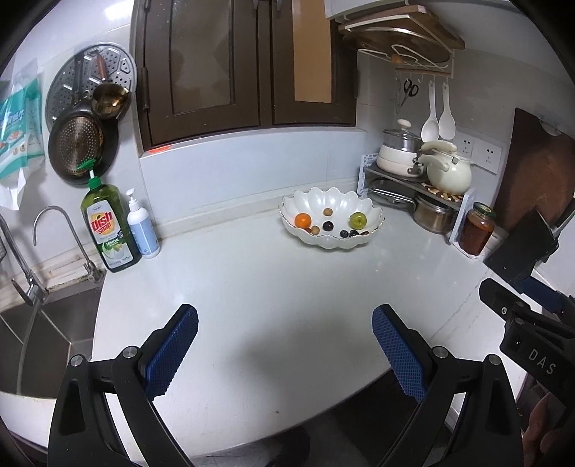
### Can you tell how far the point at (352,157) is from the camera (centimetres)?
76.2 cm

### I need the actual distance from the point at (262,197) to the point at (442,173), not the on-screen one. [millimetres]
562 mm

